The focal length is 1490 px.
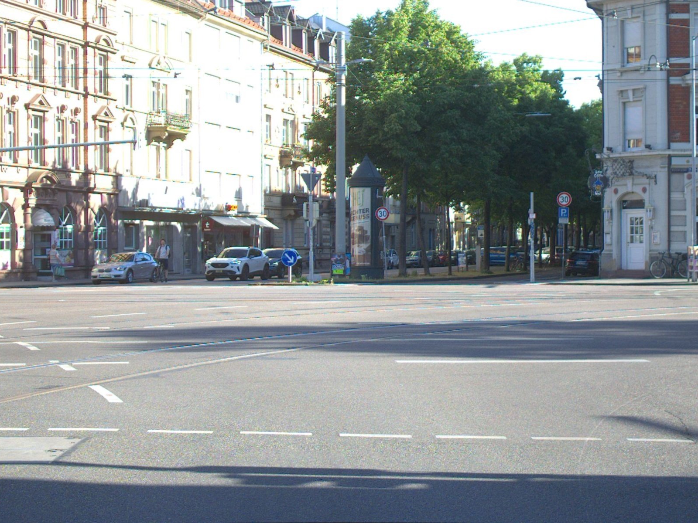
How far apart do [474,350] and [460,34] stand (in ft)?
174

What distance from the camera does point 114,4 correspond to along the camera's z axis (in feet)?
245

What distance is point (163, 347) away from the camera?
61.4 ft

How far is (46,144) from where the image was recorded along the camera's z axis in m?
57.9

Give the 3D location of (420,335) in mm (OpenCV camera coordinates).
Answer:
(1006, 1037, 20966)

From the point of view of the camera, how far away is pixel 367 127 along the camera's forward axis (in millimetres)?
70768

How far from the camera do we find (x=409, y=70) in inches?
2761

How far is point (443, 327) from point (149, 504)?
14783 millimetres

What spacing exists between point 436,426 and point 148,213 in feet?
223

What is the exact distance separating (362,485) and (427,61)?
205ft

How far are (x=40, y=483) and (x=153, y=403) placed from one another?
4.00 m

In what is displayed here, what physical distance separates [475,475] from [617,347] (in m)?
10.3

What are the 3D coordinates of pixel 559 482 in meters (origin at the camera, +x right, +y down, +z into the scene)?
(1.28, 1.34, 9.12)

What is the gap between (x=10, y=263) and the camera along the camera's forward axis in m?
65.6

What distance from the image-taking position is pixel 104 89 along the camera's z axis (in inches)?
2896

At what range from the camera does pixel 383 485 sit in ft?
29.2

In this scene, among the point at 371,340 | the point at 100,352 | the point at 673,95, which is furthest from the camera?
the point at 673,95

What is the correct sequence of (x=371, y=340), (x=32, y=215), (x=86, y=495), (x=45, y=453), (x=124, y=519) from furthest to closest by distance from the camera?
(x=32, y=215) > (x=371, y=340) > (x=45, y=453) > (x=86, y=495) > (x=124, y=519)

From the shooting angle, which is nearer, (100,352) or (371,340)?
(100,352)

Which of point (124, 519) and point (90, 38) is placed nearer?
point (124, 519)

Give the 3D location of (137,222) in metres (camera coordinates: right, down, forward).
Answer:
(-10.94, -2.02, 77.24)

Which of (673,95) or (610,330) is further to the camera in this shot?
(673,95)

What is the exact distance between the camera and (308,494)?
8.48 metres
